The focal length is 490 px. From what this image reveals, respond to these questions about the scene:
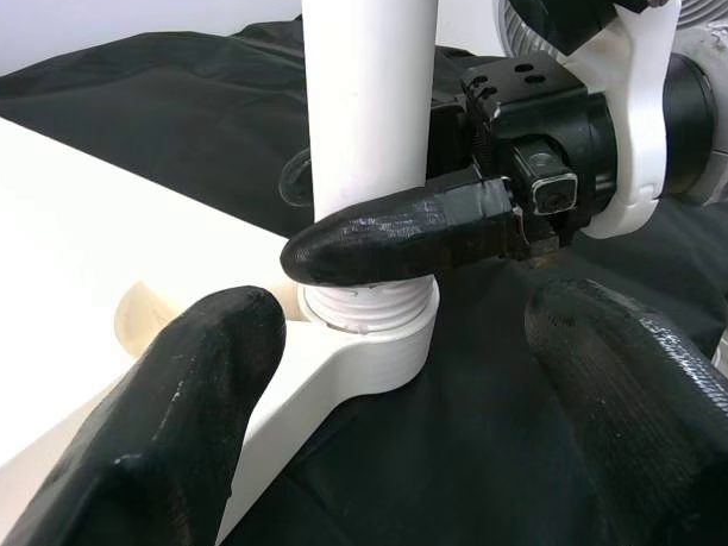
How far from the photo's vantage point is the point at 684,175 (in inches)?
6.08

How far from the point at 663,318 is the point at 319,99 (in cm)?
10.9

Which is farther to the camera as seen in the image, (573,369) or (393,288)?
(393,288)

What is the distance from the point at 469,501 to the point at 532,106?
13.5 cm

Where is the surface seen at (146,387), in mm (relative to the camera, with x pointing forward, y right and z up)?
(63, -28, -15)

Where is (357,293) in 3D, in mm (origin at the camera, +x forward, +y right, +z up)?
(167, -2, -7)

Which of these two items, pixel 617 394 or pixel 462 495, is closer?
pixel 617 394

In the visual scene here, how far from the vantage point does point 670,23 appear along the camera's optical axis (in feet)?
0.388

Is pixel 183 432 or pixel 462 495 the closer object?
pixel 183 432

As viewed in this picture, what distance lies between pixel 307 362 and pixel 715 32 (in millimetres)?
164

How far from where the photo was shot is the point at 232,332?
3.08 inches

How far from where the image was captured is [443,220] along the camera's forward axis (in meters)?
0.132

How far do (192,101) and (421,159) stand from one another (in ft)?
0.946

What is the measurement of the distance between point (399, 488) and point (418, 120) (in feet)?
0.424

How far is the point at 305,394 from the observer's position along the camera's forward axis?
16.4 cm

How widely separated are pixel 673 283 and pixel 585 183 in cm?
16.8

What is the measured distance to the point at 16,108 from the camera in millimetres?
358

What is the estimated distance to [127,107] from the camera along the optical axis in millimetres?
362

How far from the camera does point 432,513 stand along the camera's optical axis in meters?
0.171

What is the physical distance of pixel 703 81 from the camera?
0.146 meters

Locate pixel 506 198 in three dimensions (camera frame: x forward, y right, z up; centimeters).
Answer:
(13.1, 3.8, 2.0)

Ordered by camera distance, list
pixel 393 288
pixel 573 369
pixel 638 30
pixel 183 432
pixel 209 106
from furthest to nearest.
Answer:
pixel 209 106, pixel 393 288, pixel 638 30, pixel 573 369, pixel 183 432

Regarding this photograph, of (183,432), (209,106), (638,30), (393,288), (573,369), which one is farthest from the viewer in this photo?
(209,106)
